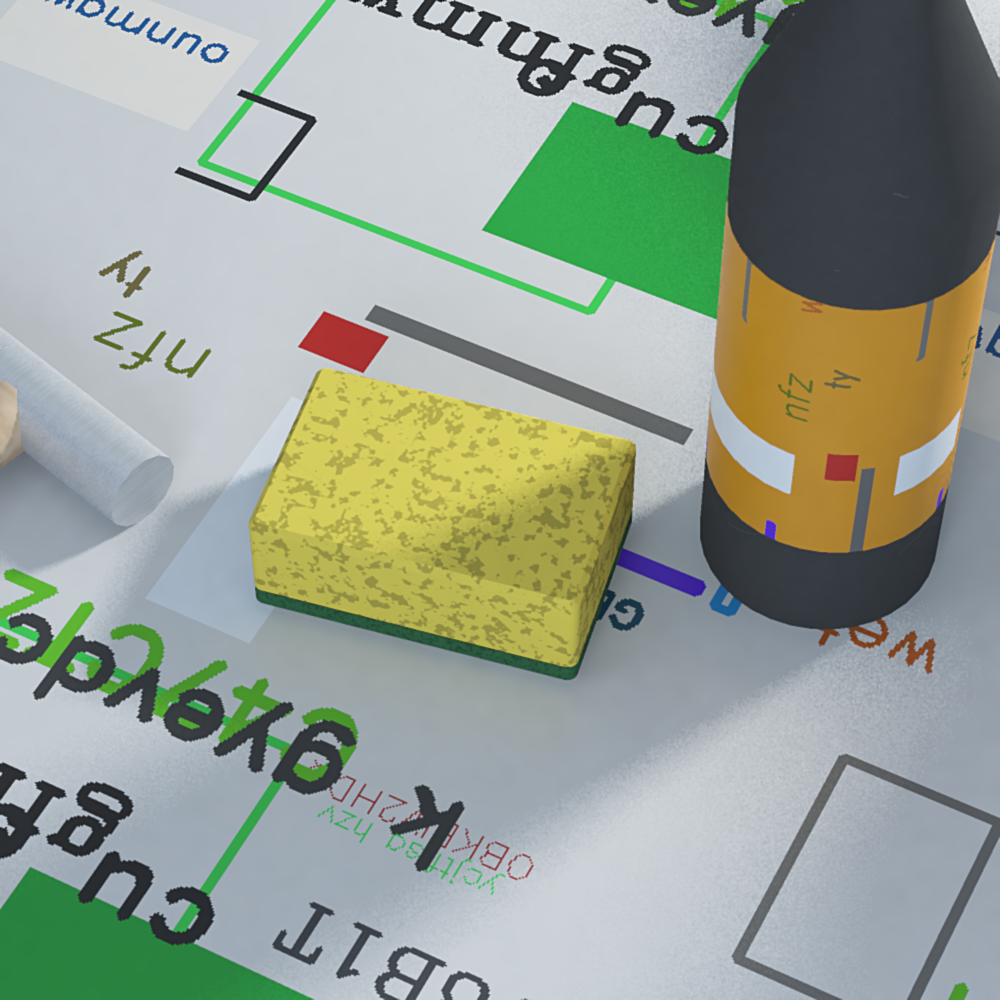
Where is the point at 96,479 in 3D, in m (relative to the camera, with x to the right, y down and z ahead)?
(-0.127, -0.006, 0.977)

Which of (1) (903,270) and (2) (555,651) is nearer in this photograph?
(1) (903,270)

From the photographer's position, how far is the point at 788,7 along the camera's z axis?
1.141 meters

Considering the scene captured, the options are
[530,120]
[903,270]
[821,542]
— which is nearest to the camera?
[903,270]

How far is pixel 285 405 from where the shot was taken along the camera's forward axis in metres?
1.023

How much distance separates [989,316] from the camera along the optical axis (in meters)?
1.048

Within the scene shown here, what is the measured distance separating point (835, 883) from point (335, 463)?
0.200m

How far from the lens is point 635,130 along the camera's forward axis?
3.615 ft

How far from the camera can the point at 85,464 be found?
979 mm

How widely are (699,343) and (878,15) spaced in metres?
0.258

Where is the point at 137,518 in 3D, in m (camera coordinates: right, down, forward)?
(-0.116, 0.006, 0.991)

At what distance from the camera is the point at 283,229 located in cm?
107.2

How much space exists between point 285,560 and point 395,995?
14.3 centimetres

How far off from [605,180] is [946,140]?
28.5 centimetres

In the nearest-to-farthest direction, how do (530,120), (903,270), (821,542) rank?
1. (903,270)
2. (821,542)
3. (530,120)

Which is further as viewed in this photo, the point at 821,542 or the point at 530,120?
the point at 530,120

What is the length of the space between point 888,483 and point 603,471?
0.305 feet

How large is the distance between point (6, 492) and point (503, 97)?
0.242 meters

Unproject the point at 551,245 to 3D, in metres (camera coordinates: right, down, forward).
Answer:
(0.018, -0.088, 1.067)

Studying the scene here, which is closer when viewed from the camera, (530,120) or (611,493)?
(611,493)

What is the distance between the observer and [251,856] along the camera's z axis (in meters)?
0.916

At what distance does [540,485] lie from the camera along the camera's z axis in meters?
0.952

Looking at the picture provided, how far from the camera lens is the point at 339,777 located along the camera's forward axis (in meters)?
0.933
